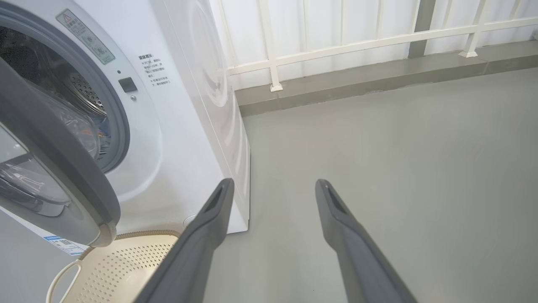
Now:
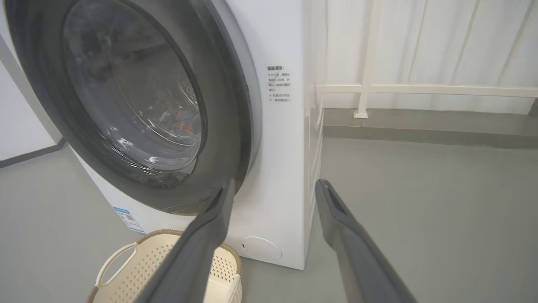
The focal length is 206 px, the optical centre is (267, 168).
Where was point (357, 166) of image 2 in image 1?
[282, 133]
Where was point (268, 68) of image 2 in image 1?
[139, 57]
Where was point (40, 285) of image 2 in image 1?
out of view
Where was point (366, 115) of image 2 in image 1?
[281, 87]
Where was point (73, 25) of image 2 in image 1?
out of view
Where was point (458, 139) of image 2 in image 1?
[358, 91]
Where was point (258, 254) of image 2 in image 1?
hidden
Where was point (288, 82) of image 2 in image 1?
[162, 66]
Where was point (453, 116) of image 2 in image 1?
[351, 72]
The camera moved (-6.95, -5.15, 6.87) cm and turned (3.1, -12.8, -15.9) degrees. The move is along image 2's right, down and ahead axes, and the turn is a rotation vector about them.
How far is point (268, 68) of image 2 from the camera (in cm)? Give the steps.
In image 1: (139, 57)
Lens distortion: small
With the camera's turn undone = (139, 57) rotated by (-3.1, 12.8, 15.9) degrees = (226, 58)
Shift in x = 226 − 268 = -42 px
Pixels from centre = 226 − 267 = -41 px
Depth = (focal length × move right − pixels from centre × move ahead) ÷ shift = (206 × (-6.95) − (-41) × 6.87) ÷ (-42) = (-1431.7 − (-281.67)) ÷ (-42) = -1150.03 ÷ (-42) = 27.4 cm
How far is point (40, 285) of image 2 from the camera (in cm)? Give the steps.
In image 1: out of view, so can't triangulate
Depth ≈ 57.4 cm
